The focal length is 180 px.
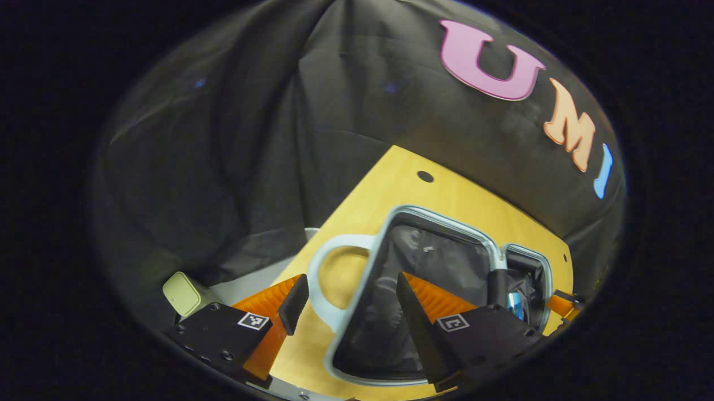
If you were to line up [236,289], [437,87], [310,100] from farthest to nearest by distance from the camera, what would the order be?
[236,289] → [310,100] → [437,87]

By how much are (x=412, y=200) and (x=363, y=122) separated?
0.37 metres

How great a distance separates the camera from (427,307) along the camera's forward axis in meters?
0.08

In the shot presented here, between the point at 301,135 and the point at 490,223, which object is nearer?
the point at 490,223

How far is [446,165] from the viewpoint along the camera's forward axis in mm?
573

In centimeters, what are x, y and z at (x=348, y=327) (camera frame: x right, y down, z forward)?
(-0.9, 15.1, 14.5)

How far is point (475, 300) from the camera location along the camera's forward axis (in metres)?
0.20

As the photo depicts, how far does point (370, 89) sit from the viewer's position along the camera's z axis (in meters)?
0.48

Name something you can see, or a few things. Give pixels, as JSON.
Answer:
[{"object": "small pale green box", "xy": [185, 292]}]

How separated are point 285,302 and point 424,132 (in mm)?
605

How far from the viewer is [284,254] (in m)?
0.94

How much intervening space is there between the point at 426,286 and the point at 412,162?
51.7 centimetres

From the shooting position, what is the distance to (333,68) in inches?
17.55

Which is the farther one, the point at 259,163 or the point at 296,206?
the point at 296,206

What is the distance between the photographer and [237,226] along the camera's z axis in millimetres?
634

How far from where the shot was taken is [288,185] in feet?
2.42

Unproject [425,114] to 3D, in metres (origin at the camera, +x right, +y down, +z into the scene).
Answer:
(0.215, -0.304, 0.474)

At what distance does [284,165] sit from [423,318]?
0.72 metres
